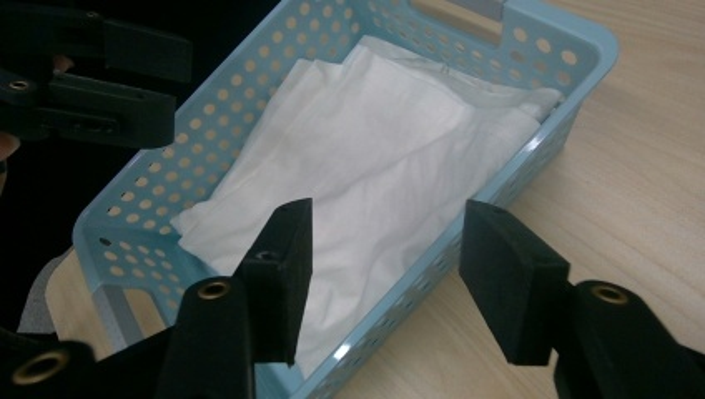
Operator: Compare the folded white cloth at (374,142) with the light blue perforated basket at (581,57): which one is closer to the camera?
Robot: The light blue perforated basket.
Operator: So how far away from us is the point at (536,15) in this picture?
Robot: Roughly 7.2 inches.
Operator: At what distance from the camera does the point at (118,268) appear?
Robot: Roughly 9.8 inches.
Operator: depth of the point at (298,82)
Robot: Roughly 11.5 inches.
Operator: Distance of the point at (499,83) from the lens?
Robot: Roughly 9.6 inches.
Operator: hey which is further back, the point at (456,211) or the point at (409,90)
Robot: The point at (409,90).
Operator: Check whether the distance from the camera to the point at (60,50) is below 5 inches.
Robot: Nope.
